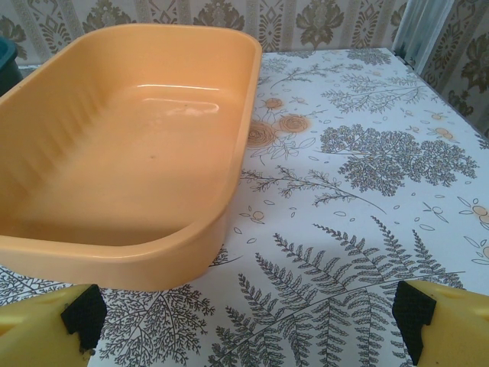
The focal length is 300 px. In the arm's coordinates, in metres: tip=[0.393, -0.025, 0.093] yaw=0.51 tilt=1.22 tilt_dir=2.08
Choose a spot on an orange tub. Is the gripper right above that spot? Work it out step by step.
Orange tub: at (114, 260)
Spot straight below the gripper: (249, 364)
Offset right in the image ≈ -0.054 m
Offset up in the image ≈ 0.023 m
Image right, in the arm's axes = (cos(yaw), sin(yaw)) = (cos(0.51), sin(0.51)) = (0.873, 0.488)
Image up, in the arm's axes = (-sin(yaw), cos(yaw)) = (-0.488, 0.873)
Move = offset right · image right + offset up · image up = -0.054 · (0.873, 0.488) + 0.023 · (-0.488, 0.873) = (-0.058, -0.006) m
New position = tip + move = (0.393, -0.025) + (-0.058, -0.006) = (0.335, -0.031) m
Length of the move = √((-0.058)² + (-0.006)²) = 0.058 m
Lined up (within 0.02 m)? 0.058 ≥ 0.02, so no
